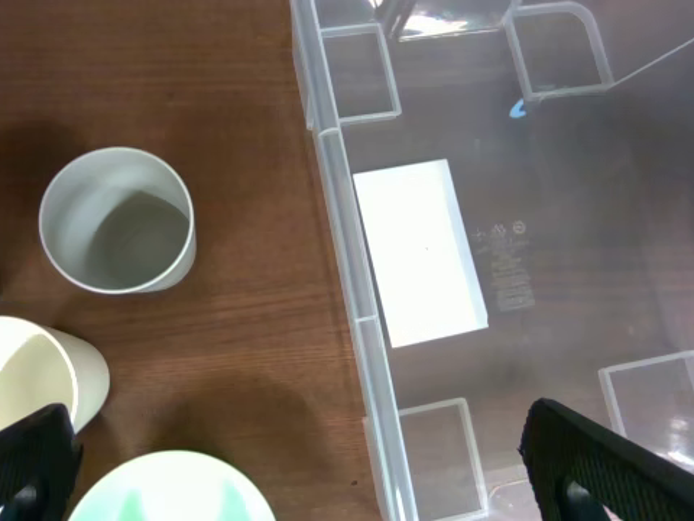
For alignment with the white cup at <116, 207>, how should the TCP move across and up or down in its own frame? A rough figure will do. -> Left by 12cm, then down by 3cm.
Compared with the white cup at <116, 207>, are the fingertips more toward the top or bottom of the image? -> Bottom.
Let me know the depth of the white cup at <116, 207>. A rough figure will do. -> 30cm.
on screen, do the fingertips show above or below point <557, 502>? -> Above.
